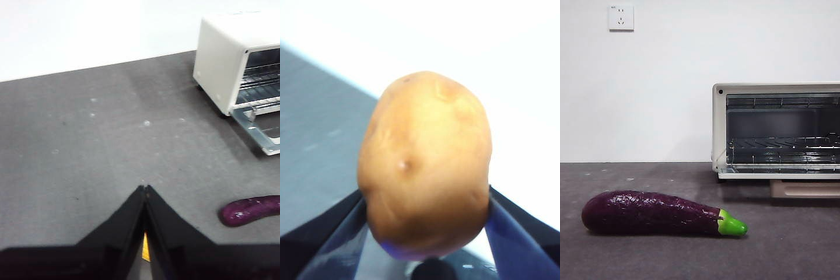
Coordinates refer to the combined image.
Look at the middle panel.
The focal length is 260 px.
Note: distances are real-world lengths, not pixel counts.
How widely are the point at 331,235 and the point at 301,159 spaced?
54.0cm

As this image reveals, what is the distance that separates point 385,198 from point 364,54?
699mm

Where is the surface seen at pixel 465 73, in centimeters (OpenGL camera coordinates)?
(11.7, 17.1, -67.0)

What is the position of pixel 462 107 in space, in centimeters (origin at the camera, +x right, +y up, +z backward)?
(1.7, 1.3, -10.4)

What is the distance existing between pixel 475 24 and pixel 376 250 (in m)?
0.522

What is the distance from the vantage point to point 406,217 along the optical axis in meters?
0.089

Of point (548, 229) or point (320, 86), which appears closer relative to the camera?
point (548, 229)

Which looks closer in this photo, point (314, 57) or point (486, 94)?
point (486, 94)

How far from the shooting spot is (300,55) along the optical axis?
0.791 meters

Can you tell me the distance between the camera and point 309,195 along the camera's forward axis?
1.735 feet

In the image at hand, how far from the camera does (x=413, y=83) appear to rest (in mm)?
110

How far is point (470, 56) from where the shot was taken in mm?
638

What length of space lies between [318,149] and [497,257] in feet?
1.841

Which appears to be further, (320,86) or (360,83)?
(360,83)

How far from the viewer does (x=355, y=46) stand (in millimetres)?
722

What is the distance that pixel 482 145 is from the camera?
104 millimetres

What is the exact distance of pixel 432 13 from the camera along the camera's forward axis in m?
0.605
